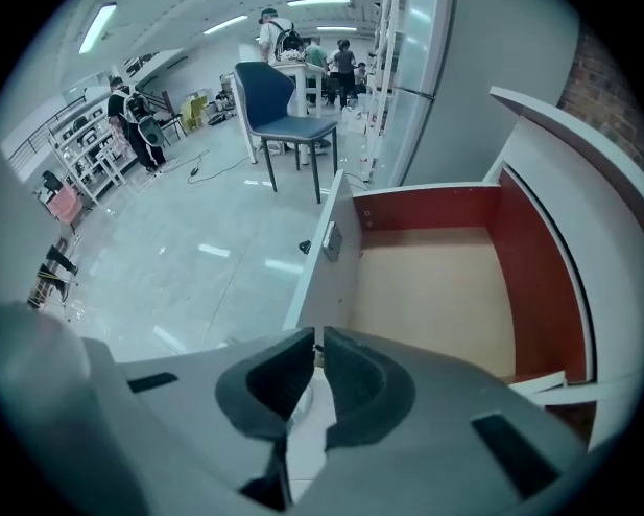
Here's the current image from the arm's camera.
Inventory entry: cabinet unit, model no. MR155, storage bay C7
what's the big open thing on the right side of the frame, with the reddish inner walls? It's an open, empty drawer with a light wood-coloured bottom.
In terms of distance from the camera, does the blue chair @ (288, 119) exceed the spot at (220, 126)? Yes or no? No
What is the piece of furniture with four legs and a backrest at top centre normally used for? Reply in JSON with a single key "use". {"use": "sitting on"}
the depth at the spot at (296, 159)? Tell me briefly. The z-distance from the camera to the spot at (296, 159) is 43.4 inches.
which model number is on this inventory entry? Model MR155
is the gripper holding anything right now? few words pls Nothing visible in its grip
